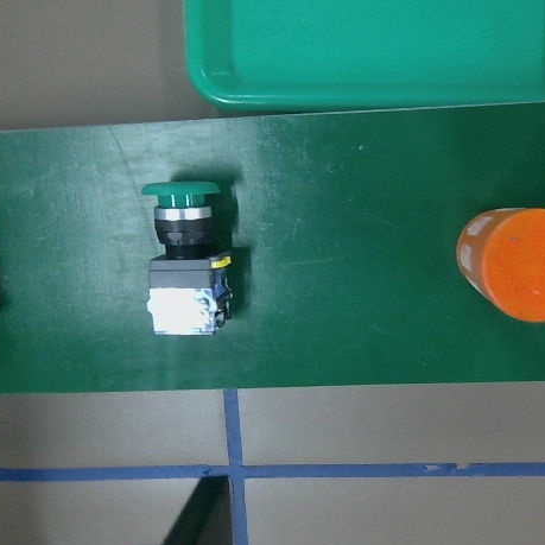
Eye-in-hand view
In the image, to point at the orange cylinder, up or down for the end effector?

Up.

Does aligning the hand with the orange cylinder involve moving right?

Yep.

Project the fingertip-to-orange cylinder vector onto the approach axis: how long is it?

6.4 cm.

